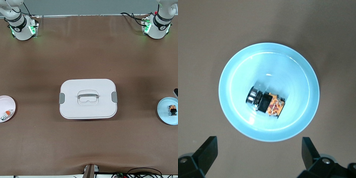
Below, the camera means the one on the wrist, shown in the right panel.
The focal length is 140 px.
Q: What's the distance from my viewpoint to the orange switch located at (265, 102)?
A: roughly 250 millimeters
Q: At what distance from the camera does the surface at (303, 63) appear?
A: roughly 251 millimeters
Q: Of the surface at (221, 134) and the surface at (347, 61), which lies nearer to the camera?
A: the surface at (347, 61)
